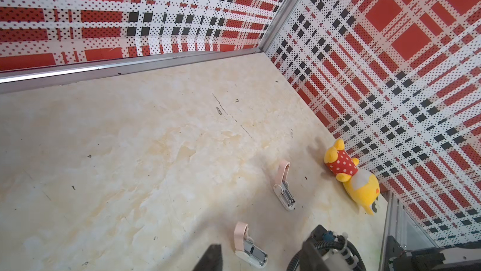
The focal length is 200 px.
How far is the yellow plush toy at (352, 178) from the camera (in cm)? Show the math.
Physical size ≈ 7.5 cm
Opposite edges: (344, 187), (363, 169)
Size in the image = √((363 - 344)² + (187 - 169)²) = 26 px
Distance from the camera = focal length · physical size / size in the image = 200 · 7.5 / 26 = 57.7 cm
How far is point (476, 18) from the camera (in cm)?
49.7
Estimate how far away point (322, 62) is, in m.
0.738
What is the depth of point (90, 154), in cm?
30.4
